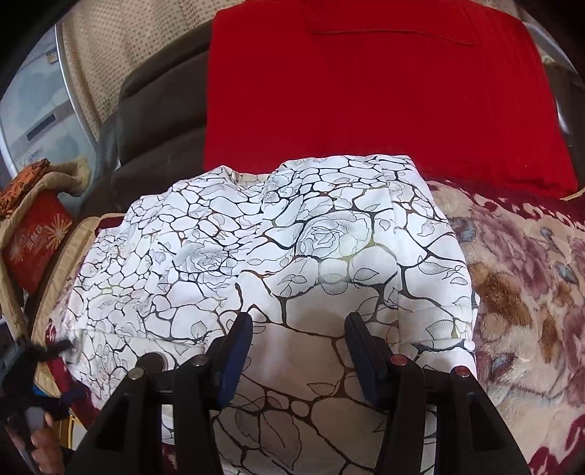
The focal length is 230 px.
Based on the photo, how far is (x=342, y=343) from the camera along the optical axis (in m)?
0.110

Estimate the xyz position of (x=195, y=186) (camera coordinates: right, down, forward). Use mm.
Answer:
(-144, -101, 289)

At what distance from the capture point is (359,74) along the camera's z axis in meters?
0.293

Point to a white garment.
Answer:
(292, 248)

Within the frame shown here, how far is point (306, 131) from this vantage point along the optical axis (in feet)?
1.140

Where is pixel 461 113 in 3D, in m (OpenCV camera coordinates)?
(0.295, -0.257, 0.259)

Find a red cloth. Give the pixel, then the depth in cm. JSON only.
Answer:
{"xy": [384, 91], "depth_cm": 29.3}

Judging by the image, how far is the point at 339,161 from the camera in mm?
239

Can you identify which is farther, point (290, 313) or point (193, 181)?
point (193, 181)

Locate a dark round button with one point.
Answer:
(153, 361)

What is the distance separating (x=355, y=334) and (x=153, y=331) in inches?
5.68

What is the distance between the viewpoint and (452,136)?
0.279 meters

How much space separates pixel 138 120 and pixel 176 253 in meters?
0.584

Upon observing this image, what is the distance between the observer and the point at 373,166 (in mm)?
214

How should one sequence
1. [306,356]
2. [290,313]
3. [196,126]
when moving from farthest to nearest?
[196,126]
[290,313]
[306,356]

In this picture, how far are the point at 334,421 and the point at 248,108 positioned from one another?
1.518ft

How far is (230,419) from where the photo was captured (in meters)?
0.084

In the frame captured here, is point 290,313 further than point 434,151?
No

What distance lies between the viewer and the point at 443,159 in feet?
0.968

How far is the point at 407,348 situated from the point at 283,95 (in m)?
0.425
